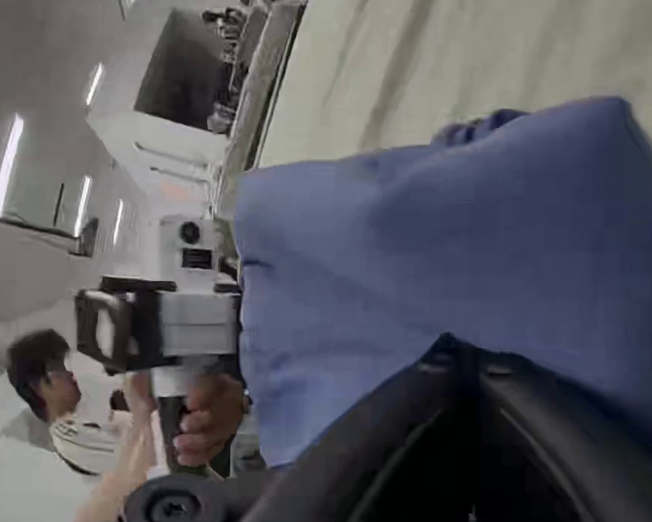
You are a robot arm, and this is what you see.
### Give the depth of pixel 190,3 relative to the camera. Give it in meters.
approximately 6.585 m

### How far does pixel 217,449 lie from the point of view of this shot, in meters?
approximately 0.326 m

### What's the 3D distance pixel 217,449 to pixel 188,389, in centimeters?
approximately 5.7 cm

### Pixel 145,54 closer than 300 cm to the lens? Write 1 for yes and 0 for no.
0

